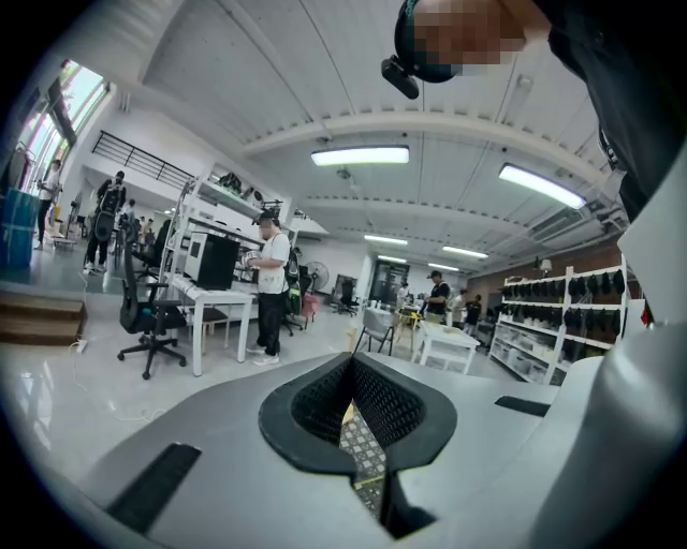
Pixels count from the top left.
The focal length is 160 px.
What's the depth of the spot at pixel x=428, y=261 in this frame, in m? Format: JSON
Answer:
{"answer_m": 5.346}
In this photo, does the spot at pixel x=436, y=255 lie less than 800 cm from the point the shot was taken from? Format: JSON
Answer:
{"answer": true}
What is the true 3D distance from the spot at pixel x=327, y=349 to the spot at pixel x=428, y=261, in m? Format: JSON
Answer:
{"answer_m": 4.612}
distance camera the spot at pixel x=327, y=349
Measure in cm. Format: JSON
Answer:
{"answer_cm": 242.6}
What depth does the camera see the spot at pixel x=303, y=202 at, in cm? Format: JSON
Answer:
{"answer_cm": 384.9}
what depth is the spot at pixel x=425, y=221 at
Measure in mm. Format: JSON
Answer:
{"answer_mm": 3527}
